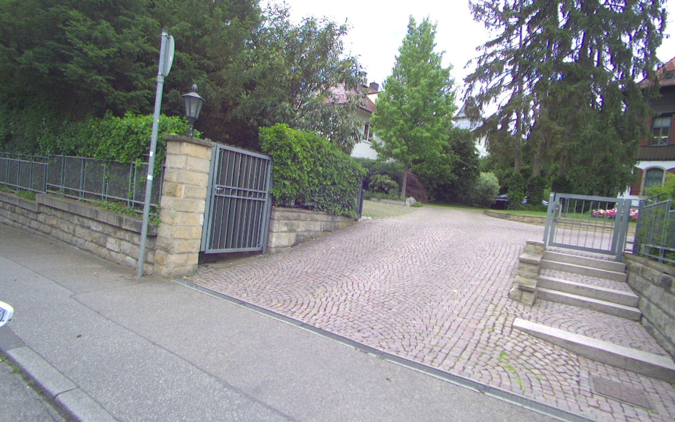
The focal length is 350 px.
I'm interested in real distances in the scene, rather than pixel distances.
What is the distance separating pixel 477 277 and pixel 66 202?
807 centimetres

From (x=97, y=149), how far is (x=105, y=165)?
424 mm

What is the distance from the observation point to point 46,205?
7454 mm

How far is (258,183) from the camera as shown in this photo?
6.64 meters

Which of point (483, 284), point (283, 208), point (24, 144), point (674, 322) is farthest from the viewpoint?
point (24, 144)

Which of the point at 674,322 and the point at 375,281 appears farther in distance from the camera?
the point at 375,281

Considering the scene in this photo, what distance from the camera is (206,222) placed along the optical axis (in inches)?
226

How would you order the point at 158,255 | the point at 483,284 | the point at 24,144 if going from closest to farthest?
the point at 158,255, the point at 483,284, the point at 24,144

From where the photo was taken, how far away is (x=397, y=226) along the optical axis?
951 cm

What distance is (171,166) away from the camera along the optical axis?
5244 millimetres

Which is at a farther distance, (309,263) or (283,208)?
(283,208)

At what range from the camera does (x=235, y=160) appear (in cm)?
619

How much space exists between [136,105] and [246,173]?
2468 mm

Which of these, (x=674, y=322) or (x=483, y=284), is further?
(x=483, y=284)

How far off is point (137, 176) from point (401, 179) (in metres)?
17.5

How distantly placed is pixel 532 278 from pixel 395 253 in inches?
99.9

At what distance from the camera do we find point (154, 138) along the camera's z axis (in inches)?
205

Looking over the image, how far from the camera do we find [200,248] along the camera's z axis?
5.61m

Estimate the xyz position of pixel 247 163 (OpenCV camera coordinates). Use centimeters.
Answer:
(-169, -101, 640)

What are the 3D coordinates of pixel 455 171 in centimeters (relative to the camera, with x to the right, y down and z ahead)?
(856, -342, 2540)

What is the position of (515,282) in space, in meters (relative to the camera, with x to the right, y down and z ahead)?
(2.66, 0.89, 5.21)

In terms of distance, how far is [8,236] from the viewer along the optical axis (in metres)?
7.90

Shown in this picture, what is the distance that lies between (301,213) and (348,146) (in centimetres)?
285
